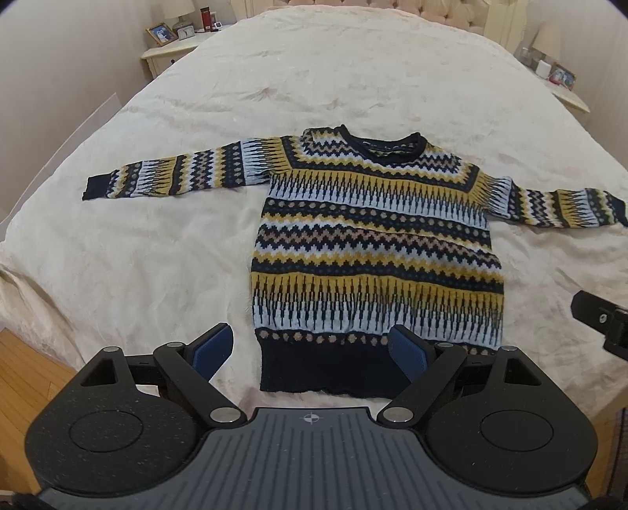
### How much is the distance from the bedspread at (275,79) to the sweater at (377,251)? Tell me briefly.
About 62.8 centimetres, straight-line.

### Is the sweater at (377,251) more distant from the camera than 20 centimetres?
yes

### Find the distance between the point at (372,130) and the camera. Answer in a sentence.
It's 58.9 centimetres away.

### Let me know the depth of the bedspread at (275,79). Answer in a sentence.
The camera is 71.6 centimetres from the bedspread at (275,79).

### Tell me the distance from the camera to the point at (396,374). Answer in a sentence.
I'd estimate 33.8 centimetres.

